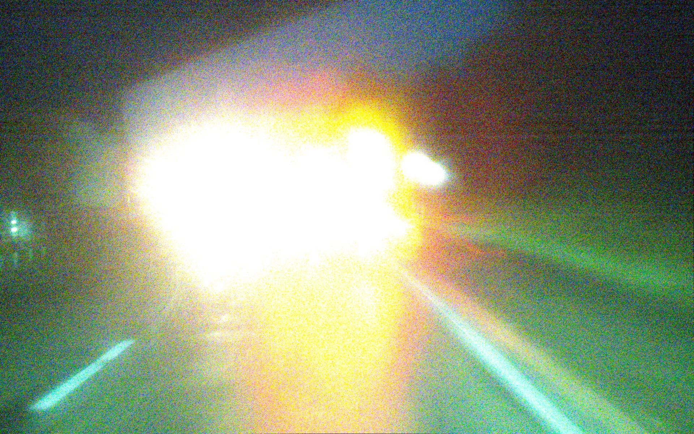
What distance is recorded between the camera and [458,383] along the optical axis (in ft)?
32.0

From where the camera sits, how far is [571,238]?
1105 inches

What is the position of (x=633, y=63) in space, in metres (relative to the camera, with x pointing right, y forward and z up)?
(8.04, 34.45, 4.12)

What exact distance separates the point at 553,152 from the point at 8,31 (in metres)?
23.1

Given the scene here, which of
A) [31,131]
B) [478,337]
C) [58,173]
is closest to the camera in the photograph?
[478,337]

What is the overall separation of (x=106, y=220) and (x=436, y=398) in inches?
1387

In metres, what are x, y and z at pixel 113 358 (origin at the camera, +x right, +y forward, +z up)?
(-2.11, 11.29, -1.32)

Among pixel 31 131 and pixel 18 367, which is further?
pixel 31 131

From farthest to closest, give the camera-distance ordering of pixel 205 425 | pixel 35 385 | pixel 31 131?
pixel 31 131
pixel 35 385
pixel 205 425

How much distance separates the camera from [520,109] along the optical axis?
2082 inches

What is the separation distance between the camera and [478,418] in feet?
27.0

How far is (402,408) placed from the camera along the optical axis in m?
8.47

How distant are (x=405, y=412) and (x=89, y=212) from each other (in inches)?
1417

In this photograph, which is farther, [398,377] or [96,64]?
[96,64]

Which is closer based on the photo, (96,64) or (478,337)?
(478,337)

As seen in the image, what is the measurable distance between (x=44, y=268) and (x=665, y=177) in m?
14.7

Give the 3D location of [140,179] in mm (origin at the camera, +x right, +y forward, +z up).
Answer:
(-7173, 43546, 1140)

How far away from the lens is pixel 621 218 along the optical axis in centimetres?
3010

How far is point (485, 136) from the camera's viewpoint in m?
54.9

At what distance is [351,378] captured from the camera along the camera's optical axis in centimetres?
980

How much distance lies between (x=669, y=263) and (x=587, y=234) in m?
8.96

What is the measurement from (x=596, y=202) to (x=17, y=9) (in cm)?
1529

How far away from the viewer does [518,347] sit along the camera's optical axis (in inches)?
441
